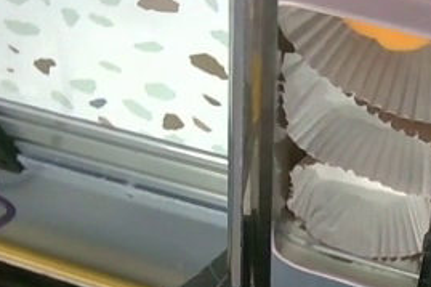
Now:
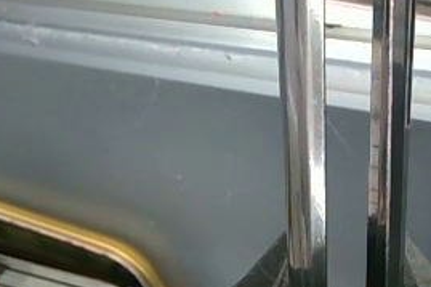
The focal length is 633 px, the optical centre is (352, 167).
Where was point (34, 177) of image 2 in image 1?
[77, 247]
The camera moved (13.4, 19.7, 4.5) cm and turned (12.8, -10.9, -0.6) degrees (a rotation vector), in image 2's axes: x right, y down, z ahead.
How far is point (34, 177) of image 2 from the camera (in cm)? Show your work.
In image 1: (77, 247)
Lens distortion: small
Without the rotation = (77, 247) rotated by (-12.8, 10.9, 0.6) degrees = (199, 385)
Disparity in y = 385 - 177 = 208 px
Pixels from centre = 385 - 167 = 218 px
Depth = (focal length · move down - pixels from centre · move ahead) / disparity = (633 · 19.7 - 218 · 4.5) / 208 = (12470.1 - 981) / 208 = 11489.1 / 208 = 55.2 cm
